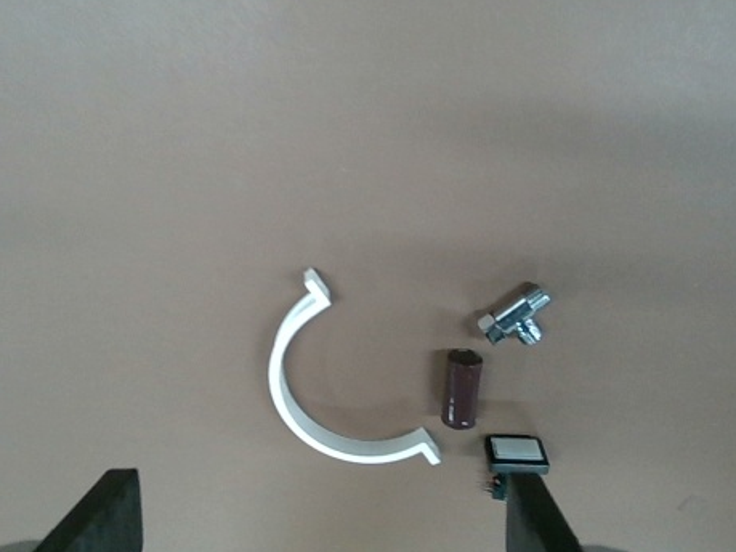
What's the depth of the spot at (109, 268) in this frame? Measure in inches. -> 19.7 inches
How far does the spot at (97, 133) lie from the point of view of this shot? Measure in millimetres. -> 463 millimetres
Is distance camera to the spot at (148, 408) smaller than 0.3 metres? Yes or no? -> no
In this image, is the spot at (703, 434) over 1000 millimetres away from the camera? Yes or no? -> no
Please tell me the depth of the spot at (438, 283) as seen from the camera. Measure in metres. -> 0.505 metres
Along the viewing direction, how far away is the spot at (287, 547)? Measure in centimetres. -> 59.4 centimetres
